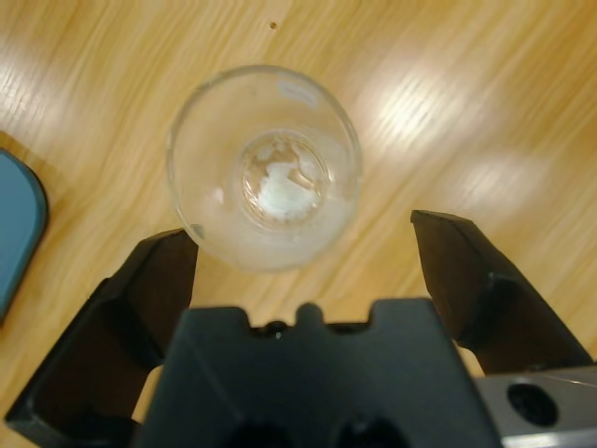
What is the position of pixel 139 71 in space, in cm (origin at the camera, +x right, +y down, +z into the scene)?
(-10.2, -10.5, 16.9)

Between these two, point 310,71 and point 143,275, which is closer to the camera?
point 143,275

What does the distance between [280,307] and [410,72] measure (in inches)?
6.81

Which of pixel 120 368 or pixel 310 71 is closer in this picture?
pixel 120 368

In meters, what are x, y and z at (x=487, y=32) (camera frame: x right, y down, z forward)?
(0.109, -0.125, 0.162)

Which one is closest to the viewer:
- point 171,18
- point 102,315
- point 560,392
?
point 560,392

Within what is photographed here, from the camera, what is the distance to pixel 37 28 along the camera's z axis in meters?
0.164

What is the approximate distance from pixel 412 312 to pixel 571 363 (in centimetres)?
3.5

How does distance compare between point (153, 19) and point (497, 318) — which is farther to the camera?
point (153, 19)

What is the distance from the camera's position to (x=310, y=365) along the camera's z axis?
1.81 inches

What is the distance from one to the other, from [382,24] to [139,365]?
8.13 inches

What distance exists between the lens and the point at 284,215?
0.184 m

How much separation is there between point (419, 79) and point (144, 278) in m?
0.182

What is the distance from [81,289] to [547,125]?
331 millimetres

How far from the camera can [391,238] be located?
186 millimetres

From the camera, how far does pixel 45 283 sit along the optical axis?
0.646 feet

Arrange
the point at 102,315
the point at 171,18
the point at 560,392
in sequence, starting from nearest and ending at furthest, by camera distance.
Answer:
the point at 560,392 < the point at 102,315 < the point at 171,18

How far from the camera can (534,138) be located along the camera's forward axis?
0.564 ft

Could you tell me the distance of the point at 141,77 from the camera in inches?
6.69

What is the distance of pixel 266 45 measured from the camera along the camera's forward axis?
16.6 centimetres

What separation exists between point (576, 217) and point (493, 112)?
0.090m

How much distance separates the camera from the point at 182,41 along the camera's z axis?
0.166 m

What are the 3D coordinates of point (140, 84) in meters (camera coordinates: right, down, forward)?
(-0.102, -0.098, 0.171)
